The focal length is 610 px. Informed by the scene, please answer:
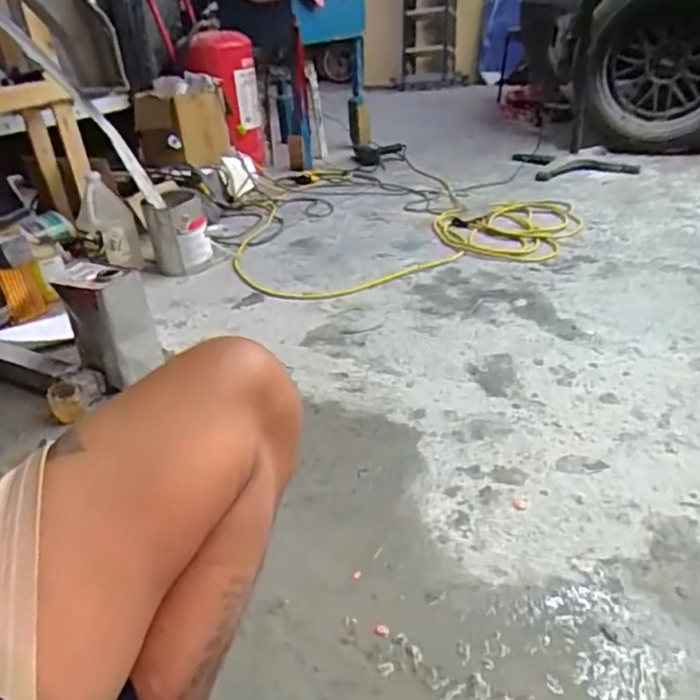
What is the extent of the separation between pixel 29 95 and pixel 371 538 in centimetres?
160.2

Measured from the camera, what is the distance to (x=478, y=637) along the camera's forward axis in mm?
701

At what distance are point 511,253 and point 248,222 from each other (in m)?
0.907

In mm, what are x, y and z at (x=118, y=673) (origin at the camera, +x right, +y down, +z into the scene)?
(-151, 211, 397)

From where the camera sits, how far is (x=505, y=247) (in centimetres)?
176.4

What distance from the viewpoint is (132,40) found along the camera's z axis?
239.0 cm

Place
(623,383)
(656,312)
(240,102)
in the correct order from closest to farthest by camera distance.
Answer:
(623,383), (656,312), (240,102)

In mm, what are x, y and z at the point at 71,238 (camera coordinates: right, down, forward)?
(-790, -315, 1727)

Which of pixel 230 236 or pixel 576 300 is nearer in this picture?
pixel 576 300

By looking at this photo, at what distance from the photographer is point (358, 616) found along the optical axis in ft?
2.409

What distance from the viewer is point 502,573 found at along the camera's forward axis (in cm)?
77.4

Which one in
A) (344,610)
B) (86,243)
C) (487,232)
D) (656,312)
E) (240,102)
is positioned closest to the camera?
(344,610)

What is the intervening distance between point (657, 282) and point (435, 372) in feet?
2.195

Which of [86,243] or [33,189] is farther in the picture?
[33,189]

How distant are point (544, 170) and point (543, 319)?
4.265ft

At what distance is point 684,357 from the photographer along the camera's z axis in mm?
1173

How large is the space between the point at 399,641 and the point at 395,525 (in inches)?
6.98

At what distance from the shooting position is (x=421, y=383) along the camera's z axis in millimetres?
1171

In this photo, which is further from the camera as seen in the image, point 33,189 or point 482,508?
point 33,189

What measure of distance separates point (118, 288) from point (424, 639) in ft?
2.678

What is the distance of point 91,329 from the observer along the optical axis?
3.796 feet

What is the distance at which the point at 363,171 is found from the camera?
99.84 inches

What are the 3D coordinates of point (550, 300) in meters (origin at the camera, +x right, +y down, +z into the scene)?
(0.465, -0.114, 1.413)
